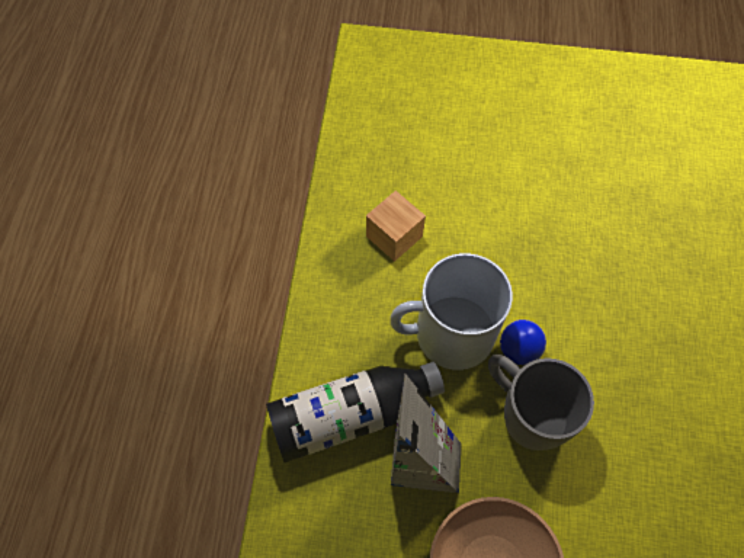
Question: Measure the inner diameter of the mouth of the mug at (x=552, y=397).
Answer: 65 millimetres

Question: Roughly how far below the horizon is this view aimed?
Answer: 64°

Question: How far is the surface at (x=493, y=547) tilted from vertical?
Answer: 90°

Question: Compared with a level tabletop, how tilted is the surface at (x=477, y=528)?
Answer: 28°

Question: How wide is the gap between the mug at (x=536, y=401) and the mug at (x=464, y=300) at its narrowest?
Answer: 9 millimetres

